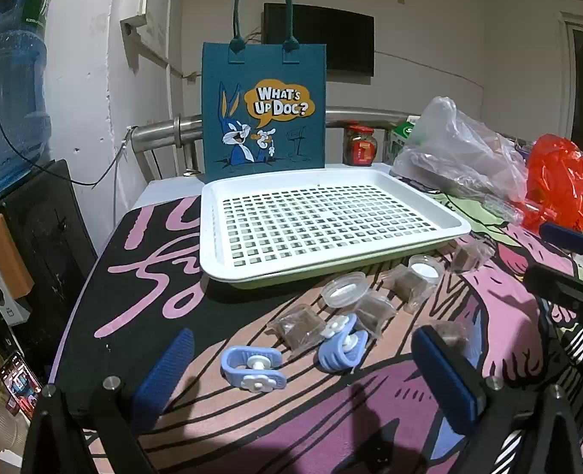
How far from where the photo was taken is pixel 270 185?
1.410ft

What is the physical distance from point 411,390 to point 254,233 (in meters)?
0.233

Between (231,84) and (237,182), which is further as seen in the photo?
(231,84)

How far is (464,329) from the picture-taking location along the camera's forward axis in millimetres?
166

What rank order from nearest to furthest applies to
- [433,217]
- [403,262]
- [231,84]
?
1. [403,262]
2. [433,217]
3. [231,84]

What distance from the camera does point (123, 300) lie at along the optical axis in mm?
218

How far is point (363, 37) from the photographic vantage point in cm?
135.3

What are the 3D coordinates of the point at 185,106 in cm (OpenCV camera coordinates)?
(-66.4, -81.4, 139.7)

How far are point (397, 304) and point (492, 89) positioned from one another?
283.8 cm

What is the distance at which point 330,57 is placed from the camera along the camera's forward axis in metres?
1.403

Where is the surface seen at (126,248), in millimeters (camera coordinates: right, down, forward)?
(-220, 12, 301)

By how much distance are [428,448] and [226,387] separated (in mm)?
138

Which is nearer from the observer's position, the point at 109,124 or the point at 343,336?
the point at 343,336

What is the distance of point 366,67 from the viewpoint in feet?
4.847

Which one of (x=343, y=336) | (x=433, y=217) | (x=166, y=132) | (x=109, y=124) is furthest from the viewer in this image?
(x=166, y=132)

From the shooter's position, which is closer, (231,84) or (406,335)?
(406,335)

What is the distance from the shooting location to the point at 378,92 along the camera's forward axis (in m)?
1.674

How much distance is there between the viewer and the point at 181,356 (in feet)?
0.303

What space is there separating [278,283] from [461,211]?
370 mm

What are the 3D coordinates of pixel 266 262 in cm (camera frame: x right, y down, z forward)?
(-2.0, 2.1, 21.2)

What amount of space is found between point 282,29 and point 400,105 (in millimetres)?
1078

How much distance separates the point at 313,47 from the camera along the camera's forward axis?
0.444m

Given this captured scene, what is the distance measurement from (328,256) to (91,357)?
0.742 feet
